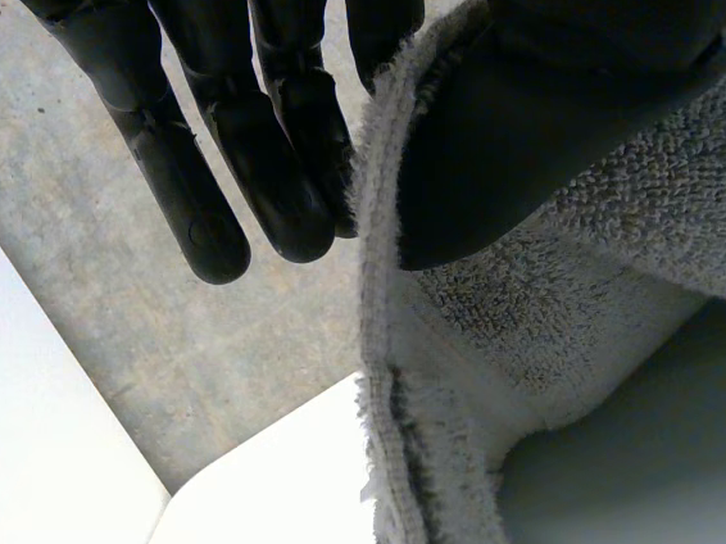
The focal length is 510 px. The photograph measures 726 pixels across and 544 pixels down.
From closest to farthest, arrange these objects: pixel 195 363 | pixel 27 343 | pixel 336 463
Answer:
pixel 336 463 → pixel 27 343 → pixel 195 363

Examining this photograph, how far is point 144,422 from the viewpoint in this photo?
2.043 feet

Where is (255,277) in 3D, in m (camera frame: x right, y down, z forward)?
(-0.134, 0.007, 0.630)

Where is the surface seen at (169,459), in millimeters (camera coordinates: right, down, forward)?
(-242, 235, 628)

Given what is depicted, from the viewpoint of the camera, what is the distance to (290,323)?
63.9cm

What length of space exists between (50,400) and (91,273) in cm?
15.9

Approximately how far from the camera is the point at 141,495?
22.04 inches

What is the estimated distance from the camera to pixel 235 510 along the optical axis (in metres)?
0.49

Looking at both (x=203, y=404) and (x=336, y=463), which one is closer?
(x=336, y=463)

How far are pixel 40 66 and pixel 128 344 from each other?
345 mm

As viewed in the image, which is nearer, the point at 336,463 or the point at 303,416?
the point at 336,463

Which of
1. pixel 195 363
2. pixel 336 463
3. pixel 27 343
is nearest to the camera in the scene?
pixel 336 463

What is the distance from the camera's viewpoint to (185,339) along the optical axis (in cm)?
62.3

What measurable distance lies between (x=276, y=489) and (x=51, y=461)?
0.21m

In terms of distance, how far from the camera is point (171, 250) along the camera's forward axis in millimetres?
615

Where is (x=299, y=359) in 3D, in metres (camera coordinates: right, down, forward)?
(-0.081, 0.112, 0.643)

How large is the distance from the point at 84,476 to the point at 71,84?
44.0cm

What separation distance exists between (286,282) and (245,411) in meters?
0.17

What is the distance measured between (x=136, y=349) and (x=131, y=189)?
19.6cm

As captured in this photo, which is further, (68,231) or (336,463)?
(68,231)

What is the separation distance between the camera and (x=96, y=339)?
610mm

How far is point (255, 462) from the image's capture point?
0.56 m

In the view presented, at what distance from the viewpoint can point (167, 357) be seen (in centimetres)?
62.2
